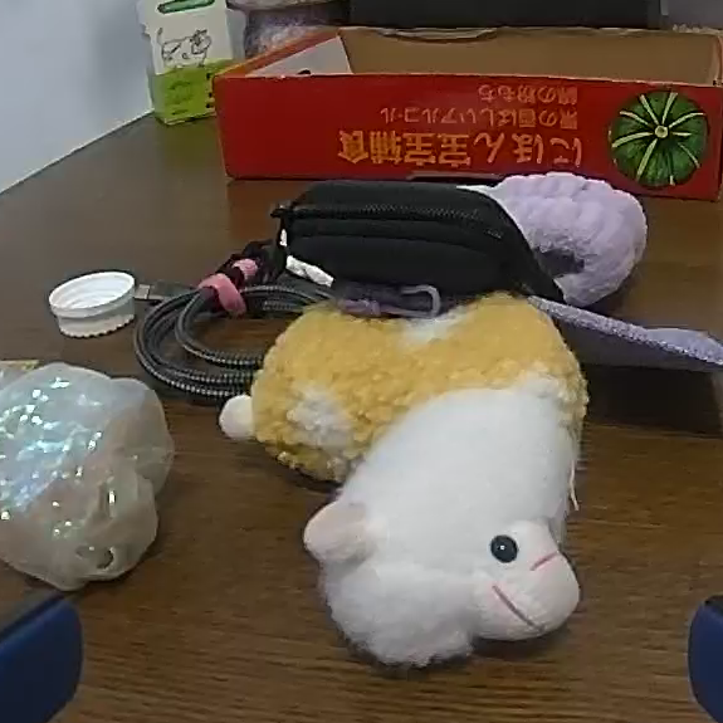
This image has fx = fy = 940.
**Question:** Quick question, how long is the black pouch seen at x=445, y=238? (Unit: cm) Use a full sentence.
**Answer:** The actual length of the black pouch seen at x=445, y=238 is close to 7.4 centimeters.

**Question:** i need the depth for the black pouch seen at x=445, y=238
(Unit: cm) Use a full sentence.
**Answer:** The black pouch seen at x=445, y=238 sits 26.1 centimeters from the camera.

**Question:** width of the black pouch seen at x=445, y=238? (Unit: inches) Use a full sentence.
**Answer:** The real width of the black pouch seen at x=445, y=238 is roughly 1.2 inches.

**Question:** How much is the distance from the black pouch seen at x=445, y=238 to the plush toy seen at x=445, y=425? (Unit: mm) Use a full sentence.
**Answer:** Going straight from the black pouch seen at x=445, y=238 to the plush toy seen at x=445, y=425 covers 57 millimeters.

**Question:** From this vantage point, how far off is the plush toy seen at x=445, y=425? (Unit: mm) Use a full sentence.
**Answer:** Relative to the camera, the plush toy seen at x=445, y=425 sits at a depth of 236 millimeters.

